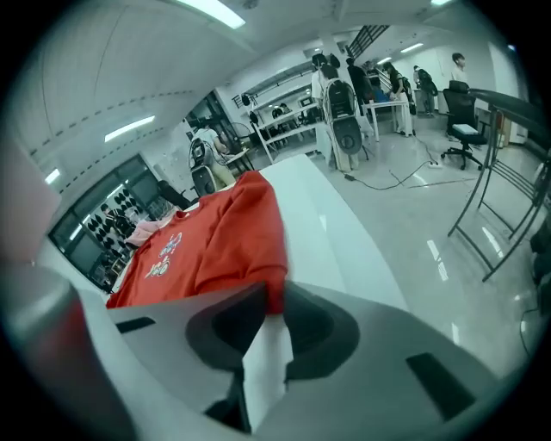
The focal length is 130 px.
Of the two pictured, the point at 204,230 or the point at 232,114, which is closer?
the point at 204,230

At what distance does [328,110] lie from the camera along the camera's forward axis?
3.648 ft

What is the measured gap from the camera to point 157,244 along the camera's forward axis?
0.359 m

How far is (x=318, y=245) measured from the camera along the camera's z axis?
127 millimetres

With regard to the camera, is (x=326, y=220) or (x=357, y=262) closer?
(x=357, y=262)

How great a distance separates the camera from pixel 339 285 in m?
0.090

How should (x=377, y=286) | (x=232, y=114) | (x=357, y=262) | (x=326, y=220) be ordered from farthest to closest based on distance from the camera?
(x=232, y=114), (x=326, y=220), (x=357, y=262), (x=377, y=286)

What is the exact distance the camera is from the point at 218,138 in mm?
1560

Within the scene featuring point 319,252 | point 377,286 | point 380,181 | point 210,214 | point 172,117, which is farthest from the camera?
point 172,117

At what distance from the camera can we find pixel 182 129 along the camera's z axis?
12.481ft

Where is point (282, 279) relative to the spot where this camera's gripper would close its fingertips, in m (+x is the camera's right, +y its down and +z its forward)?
(0.015, 0.005, 0.010)

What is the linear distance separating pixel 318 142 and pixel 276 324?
2499 mm

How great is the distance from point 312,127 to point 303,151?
1.890 ft

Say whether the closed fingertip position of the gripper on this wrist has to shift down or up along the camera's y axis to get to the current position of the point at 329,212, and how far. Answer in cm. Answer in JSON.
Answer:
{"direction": "up", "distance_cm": 6.1}

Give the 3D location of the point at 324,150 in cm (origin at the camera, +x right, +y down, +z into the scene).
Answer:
(76.4, -105.7, 179.6)

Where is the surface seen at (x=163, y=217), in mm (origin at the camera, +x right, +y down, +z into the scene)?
(-3633, -44, 3475)

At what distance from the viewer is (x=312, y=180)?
232mm

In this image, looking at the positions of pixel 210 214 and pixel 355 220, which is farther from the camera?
pixel 210 214

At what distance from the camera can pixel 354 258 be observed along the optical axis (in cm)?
9.9

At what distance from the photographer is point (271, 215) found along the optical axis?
7.61 inches

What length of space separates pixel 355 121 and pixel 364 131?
1.409 feet

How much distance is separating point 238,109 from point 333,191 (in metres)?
10.135

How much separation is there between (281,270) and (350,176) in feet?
5.728

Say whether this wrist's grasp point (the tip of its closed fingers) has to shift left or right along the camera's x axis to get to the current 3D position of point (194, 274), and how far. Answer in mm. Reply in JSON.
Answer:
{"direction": "left", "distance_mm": 105}

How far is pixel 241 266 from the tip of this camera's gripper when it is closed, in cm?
5.0

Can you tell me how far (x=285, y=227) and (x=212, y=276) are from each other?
11.0 centimetres

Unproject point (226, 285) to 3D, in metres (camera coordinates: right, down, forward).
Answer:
(-0.054, 0.075, 0.132)
